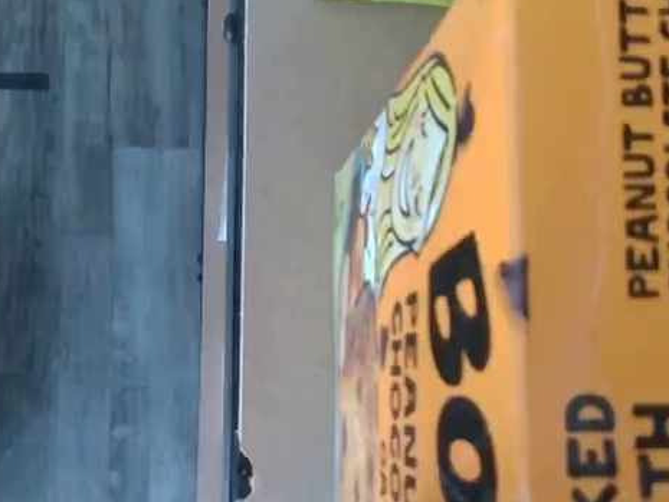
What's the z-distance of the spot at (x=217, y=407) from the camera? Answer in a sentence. It's about 86.3 cm away.
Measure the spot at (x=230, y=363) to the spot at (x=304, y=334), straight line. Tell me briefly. Best guess: 2.8 cm.
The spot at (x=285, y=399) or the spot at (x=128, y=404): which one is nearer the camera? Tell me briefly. Going with the spot at (x=285, y=399).
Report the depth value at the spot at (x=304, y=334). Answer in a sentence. It's 25.3 cm away.
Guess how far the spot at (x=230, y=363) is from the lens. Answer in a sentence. It's about 26.6 cm away.
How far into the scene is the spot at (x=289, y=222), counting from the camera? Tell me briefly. 25.8 cm from the camera.
